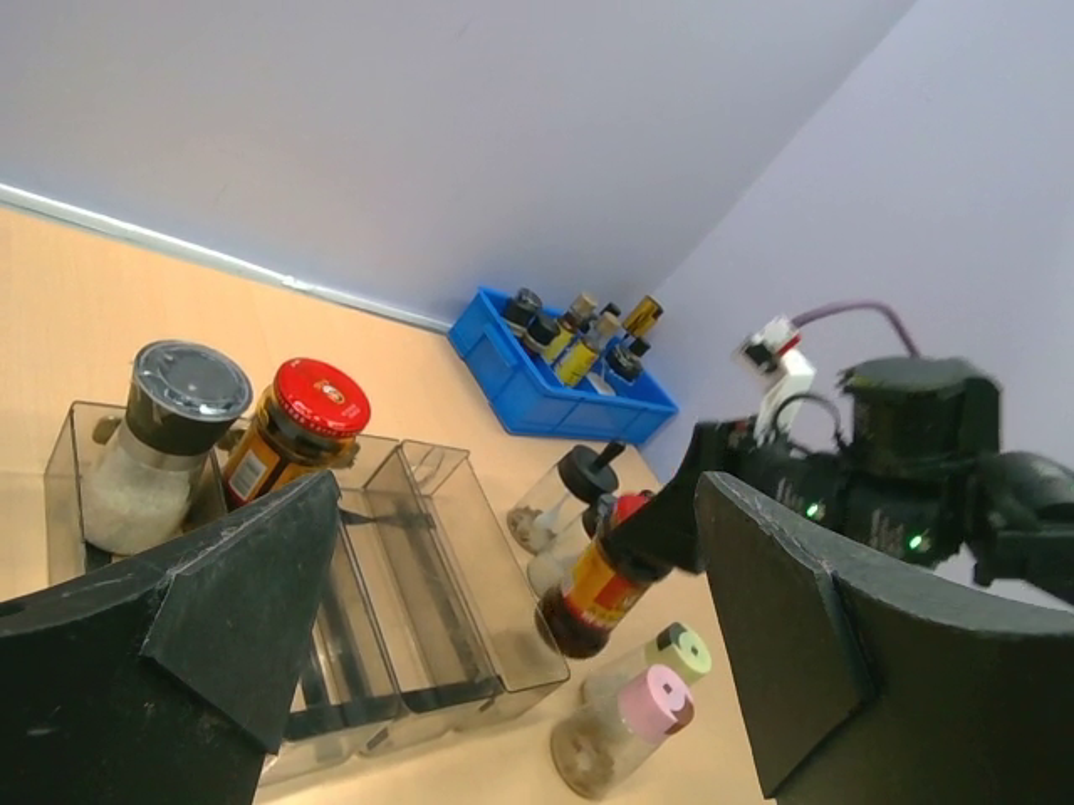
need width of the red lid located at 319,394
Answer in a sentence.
Edge to edge, the red lid located at 319,394 spans 61 mm.
